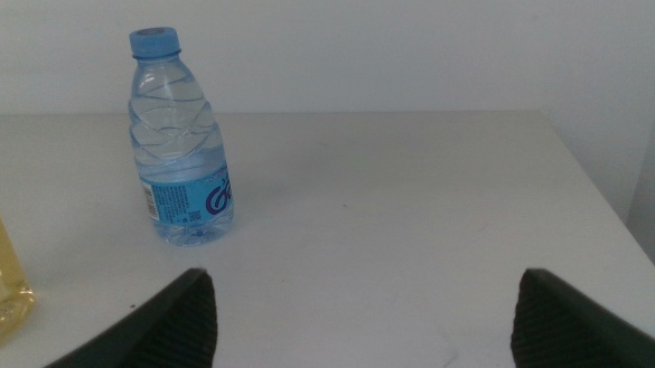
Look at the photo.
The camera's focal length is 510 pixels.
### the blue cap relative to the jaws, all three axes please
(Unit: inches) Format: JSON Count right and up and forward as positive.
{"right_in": -5.1, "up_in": 1.2, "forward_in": 9.6}

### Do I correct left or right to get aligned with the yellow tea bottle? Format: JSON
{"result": "left"}

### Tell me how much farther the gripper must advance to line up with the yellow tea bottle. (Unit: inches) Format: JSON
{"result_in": 6.9}

